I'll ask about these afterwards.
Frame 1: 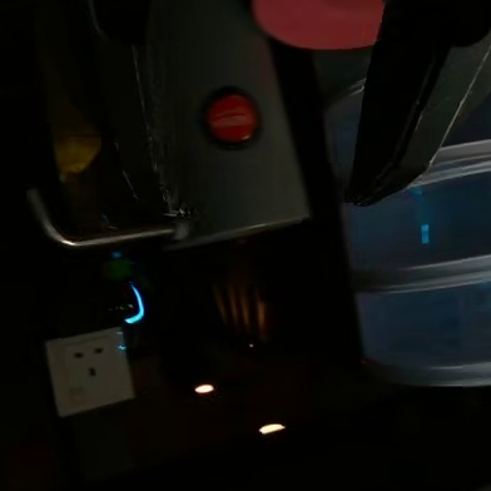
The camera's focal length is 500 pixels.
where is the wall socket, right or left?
left

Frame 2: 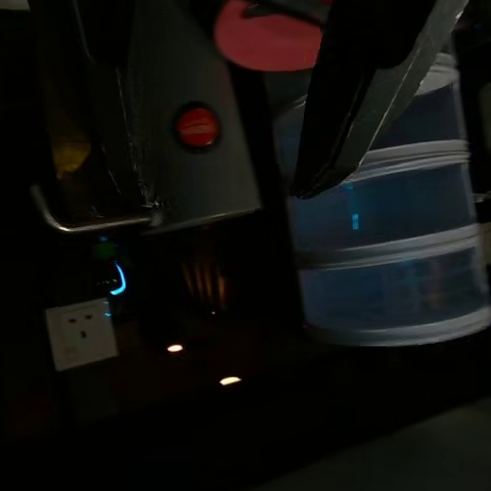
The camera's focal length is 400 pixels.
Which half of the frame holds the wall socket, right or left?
left

